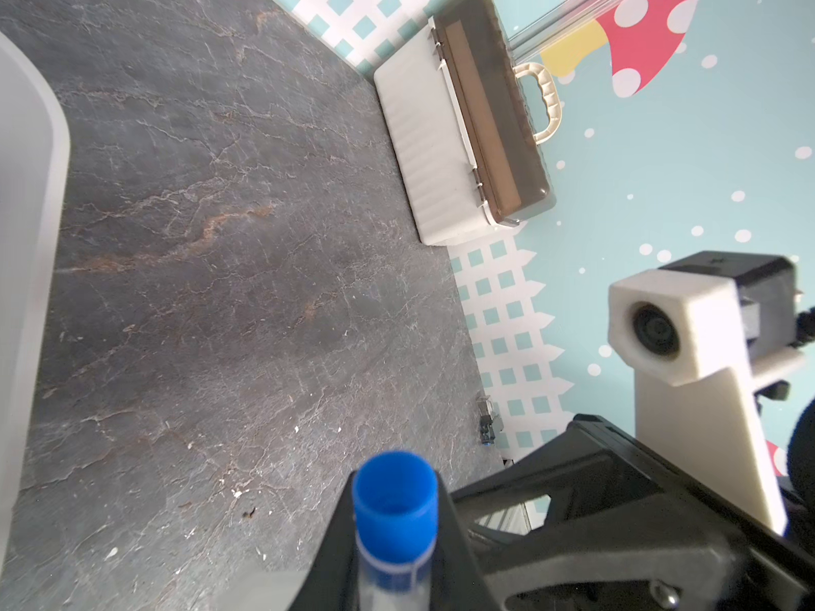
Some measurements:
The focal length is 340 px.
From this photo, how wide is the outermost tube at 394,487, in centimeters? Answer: approx. 1.6 cm
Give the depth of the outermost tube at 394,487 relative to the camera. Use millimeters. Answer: approx. 67 mm
